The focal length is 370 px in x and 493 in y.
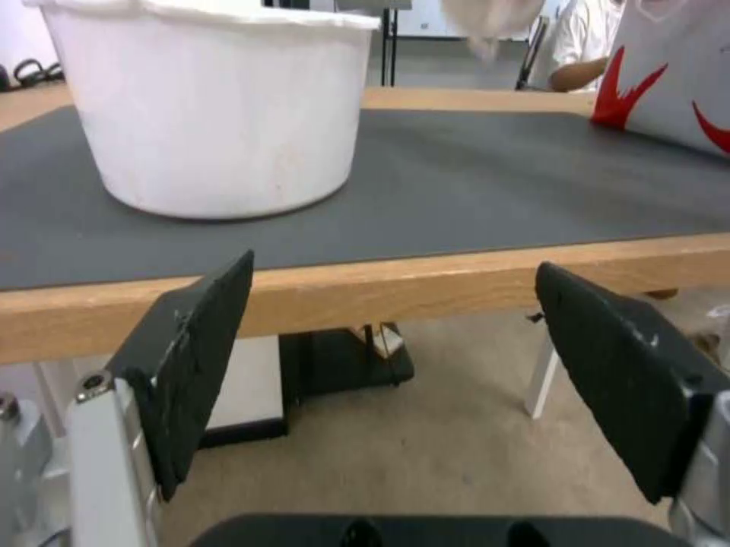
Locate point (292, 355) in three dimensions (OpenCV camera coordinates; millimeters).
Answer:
(-247, 211, 1292)

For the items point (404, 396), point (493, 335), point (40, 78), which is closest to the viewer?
point (40, 78)

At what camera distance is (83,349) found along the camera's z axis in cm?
20.5

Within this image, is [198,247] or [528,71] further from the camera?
[528,71]

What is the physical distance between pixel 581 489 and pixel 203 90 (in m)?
1.22

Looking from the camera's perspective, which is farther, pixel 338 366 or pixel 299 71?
pixel 338 366

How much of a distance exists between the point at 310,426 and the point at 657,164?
39.17 inches

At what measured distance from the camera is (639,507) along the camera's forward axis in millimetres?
1016

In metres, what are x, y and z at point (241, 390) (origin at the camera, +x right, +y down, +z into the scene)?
(-0.353, 0.253, 1.073)

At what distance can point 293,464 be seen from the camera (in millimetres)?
1057

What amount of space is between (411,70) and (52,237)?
303.1 centimetres

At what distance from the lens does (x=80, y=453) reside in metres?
0.06

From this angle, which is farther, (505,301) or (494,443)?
(494,443)

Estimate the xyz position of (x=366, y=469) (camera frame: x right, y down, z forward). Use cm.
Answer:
(1.0, 41.9, 106.0)

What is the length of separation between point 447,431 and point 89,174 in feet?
3.54

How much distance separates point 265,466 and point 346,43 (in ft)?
3.27

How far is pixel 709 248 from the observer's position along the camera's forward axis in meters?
0.28

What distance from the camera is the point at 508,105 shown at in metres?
0.68

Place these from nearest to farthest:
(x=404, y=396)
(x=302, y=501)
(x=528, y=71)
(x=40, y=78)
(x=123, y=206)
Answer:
(x=123, y=206), (x=40, y=78), (x=302, y=501), (x=404, y=396), (x=528, y=71)

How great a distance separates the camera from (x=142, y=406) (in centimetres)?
7.6

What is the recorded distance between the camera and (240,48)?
8.09 inches

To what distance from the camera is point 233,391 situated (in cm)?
106.8

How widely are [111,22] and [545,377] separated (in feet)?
4.21
